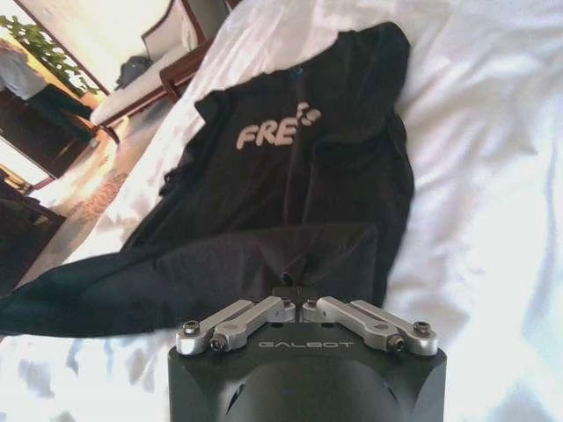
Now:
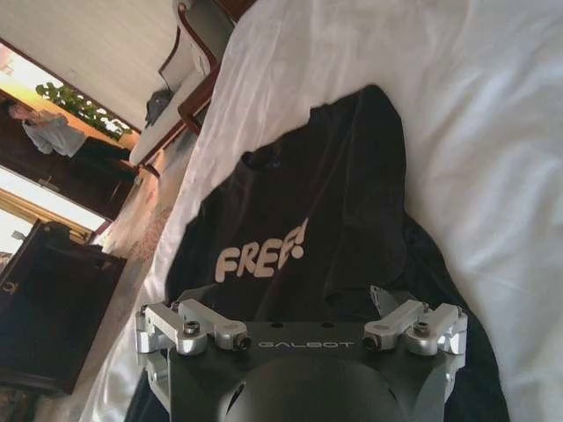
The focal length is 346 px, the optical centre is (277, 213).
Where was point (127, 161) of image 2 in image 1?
[86, 119]
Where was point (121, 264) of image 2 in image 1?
[59, 222]
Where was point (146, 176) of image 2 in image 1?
[104, 139]
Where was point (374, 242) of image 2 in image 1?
[345, 168]
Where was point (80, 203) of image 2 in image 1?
[24, 151]
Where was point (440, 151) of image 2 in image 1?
[408, 113]
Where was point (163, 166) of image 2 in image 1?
[125, 133]
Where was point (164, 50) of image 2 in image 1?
[153, 16]
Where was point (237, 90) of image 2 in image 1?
[231, 58]
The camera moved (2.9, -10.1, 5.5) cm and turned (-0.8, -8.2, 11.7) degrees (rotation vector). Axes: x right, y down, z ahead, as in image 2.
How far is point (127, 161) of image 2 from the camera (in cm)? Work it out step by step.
Same point in image 1: (86, 119)
Lens distortion: small
With the camera's turn undone = (86, 119) rotated by (0.8, 8.2, -11.7) degrees = (131, 154)
Parallax in y = 154 - 161 = -7 px, too small to triangulate
Depth by eye: about 487.6 cm
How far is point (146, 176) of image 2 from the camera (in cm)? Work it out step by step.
Same point in image 1: (104, 139)
Lens distortion: small
With the camera's turn undone = (104, 139) rotated by (0.8, 8.2, -11.7) degrees = (151, 168)
Parallax in y = 168 - 176 = -8 px, too small to triangulate
Depth by eye: about 444.1 cm
